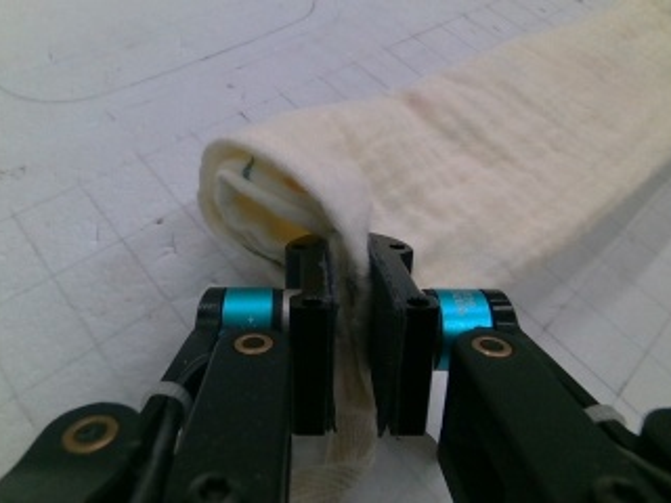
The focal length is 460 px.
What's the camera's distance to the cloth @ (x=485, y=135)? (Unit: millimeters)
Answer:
~169 millimeters
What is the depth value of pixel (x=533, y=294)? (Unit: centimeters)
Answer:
~13.6 centimeters
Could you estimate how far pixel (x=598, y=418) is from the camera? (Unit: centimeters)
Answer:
~6.2 centimeters
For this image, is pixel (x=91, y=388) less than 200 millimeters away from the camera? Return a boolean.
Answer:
true
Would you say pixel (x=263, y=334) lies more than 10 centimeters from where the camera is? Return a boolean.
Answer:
false
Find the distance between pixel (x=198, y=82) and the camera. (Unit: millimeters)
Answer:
~164 millimeters
